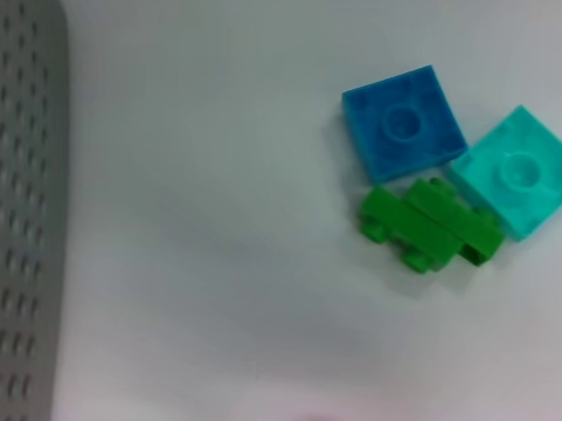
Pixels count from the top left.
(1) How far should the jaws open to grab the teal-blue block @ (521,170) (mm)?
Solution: 32
